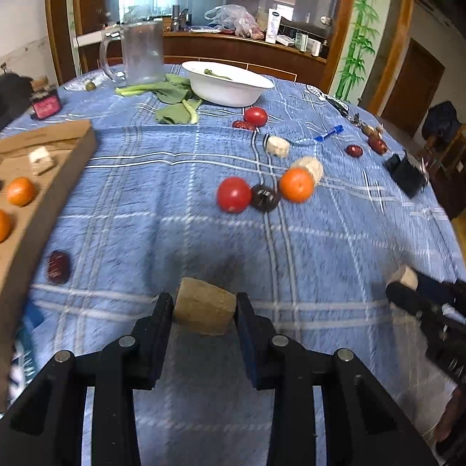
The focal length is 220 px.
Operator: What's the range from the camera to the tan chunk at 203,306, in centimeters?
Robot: 10.5 cm
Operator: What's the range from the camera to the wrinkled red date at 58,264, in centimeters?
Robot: 13.9 cm
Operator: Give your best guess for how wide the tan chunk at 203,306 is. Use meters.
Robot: 0.030 m
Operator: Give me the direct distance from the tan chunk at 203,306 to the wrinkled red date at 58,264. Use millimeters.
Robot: 115 mm
